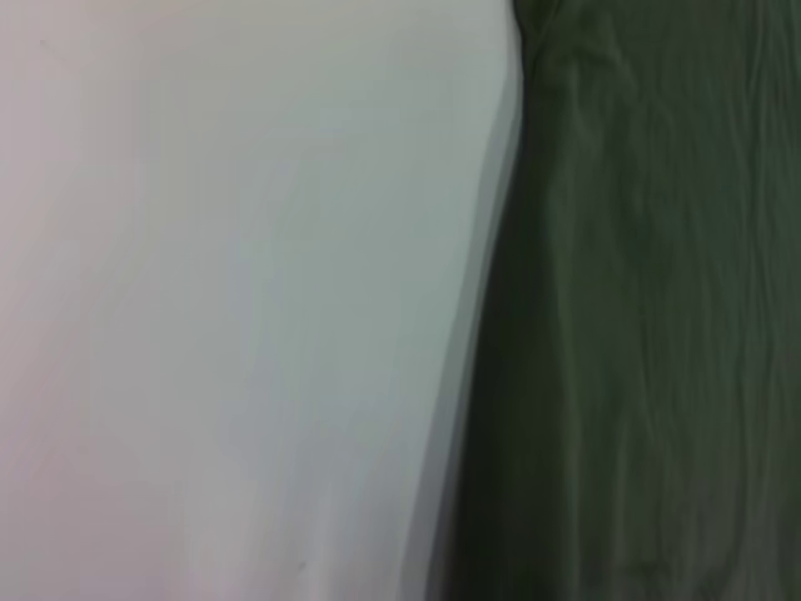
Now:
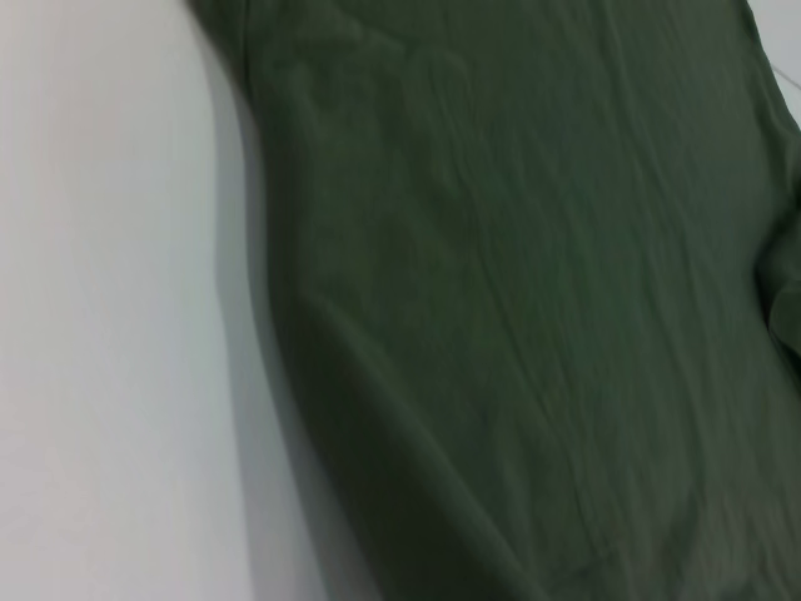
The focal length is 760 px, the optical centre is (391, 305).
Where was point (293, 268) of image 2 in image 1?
[534, 217]
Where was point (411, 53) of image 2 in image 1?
[640, 94]
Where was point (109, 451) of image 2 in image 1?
[390, 291]
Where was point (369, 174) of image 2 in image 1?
[596, 172]
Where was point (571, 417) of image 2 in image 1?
[669, 440]
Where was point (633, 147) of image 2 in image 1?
[761, 248]
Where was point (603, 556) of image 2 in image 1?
[662, 564]
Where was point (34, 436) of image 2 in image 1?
[354, 255]
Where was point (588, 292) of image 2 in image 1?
[704, 348]
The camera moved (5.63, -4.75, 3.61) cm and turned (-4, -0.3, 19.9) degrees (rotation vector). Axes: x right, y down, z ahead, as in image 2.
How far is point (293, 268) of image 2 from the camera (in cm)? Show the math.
In image 1: (534, 217)
Lens distortion: small
With the camera's turn undone = (534, 217) rotated by (4, 0.3, -19.9) degrees = (492, 119)
Disparity in x = 492 - 293 = 199 px
Pixels from centre = 492 - 391 = 101 px
Depth = (focal length × move right - pixels from centre × move ahead) / disparity = (760 × 5.63 - 101 × 3.61) / 199 = (4278.8 - 364.61) / 199 = 3914.19 / 199 = 19.7 cm
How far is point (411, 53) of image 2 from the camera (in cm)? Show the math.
In image 1: (640, 94)
Lens distortion: small
With the camera's turn undone = (640, 94) rotated by (4, 0.3, -19.9) degrees = (552, -39)
Disparity in x = 552 - 411 = 141 px
Pixels from centre = 552 - 391 = 161 px
Depth = (focal length × move right - pixels from centre × move ahead) / disparity = (760 × 5.63 - 161 × 3.61) / 141 = (4278.8 - 581.21) / 141 = 3697.59 / 141 = 26.2 cm
